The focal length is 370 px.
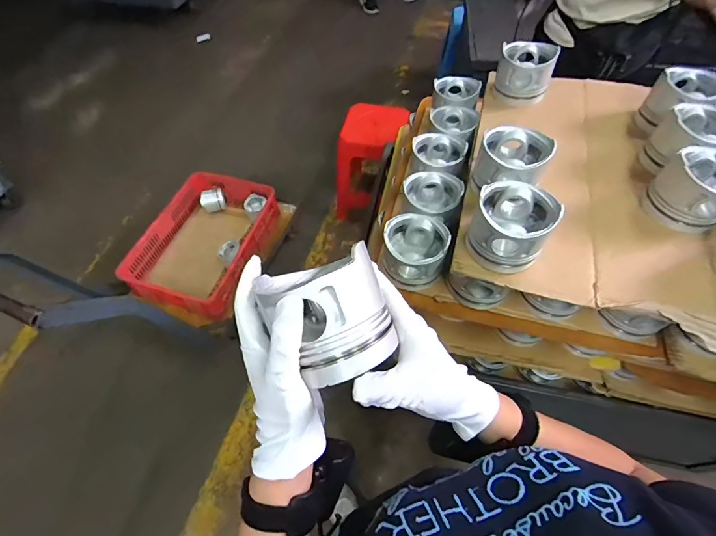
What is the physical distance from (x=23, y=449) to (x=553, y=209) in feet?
6.629

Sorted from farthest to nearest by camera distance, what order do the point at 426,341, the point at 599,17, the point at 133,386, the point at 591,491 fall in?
the point at 133,386
the point at 599,17
the point at 426,341
the point at 591,491

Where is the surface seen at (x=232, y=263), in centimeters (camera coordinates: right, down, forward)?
(-50.0, -1.7, 149.1)

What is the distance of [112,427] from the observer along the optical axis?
1.726 meters

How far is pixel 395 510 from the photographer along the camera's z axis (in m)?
0.273

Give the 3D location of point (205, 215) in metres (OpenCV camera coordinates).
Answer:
(-0.686, -0.235, 1.678)

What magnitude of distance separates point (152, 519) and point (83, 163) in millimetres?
1998

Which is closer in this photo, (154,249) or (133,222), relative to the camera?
(154,249)

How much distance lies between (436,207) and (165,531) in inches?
77.54

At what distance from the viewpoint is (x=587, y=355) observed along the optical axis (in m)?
0.661

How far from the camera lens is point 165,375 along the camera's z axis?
186.4 cm

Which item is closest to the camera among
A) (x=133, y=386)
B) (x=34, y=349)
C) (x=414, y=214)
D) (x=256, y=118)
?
(x=414, y=214)

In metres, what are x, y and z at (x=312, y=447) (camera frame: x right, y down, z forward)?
(-0.038, 0.148, 0.306)

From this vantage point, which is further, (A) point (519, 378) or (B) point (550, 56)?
(A) point (519, 378)

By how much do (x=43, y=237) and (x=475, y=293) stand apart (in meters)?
2.521

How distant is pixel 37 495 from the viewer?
1520 mm

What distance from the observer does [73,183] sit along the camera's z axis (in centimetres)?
224.3

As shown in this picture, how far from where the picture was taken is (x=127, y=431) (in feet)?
5.709

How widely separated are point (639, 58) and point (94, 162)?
2.689 metres

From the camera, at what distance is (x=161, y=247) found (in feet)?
5.129

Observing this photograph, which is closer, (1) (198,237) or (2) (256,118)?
(1) (198,237)

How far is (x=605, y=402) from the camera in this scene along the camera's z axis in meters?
0.758

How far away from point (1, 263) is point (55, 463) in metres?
0.973
